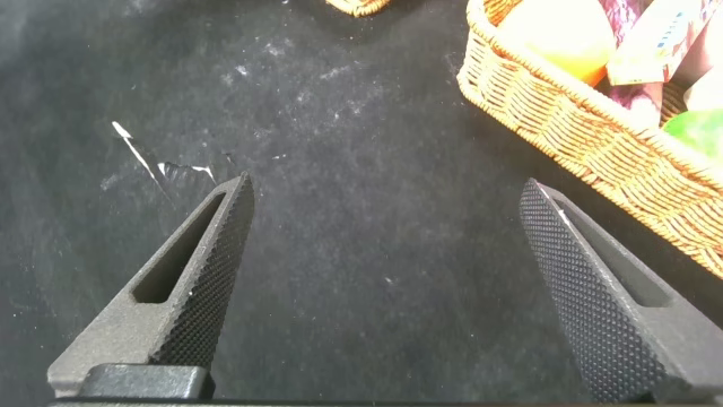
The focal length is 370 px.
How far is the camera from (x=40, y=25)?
1.323 ft

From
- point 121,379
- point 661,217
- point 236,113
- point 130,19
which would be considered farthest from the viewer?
point 130,19

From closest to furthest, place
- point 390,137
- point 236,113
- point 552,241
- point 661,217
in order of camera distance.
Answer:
point 552,241 → point 661,217 → point 390,137 → point 236,113

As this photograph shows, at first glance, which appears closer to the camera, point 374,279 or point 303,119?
point 374,279

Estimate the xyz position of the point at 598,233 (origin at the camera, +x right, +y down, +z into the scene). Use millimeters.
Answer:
(60, 7, 91)

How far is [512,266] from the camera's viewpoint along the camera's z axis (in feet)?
0.77

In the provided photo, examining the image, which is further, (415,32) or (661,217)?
(415,32)

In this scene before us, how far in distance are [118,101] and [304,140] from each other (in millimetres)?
196

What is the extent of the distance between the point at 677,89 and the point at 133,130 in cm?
43.1

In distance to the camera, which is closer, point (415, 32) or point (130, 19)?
point (415, 32)

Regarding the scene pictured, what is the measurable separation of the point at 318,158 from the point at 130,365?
233 mm

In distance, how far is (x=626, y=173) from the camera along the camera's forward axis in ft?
0.72

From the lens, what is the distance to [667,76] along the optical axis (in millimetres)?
201

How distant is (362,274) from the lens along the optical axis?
0.815ft

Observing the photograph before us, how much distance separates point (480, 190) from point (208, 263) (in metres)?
0.21

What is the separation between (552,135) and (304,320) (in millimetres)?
206

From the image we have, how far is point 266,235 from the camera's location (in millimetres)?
270

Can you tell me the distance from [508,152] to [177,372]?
25.5 centimetres

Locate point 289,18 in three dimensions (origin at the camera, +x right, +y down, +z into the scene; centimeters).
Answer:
(-6.7, -18.2, 35.2)

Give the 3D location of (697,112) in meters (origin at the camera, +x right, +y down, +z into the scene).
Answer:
(0.187, -0.052, 0.201)

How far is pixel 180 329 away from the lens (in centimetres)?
7.5

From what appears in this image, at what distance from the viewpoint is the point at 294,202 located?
27.7 centimetres

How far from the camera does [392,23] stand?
1.080 feet
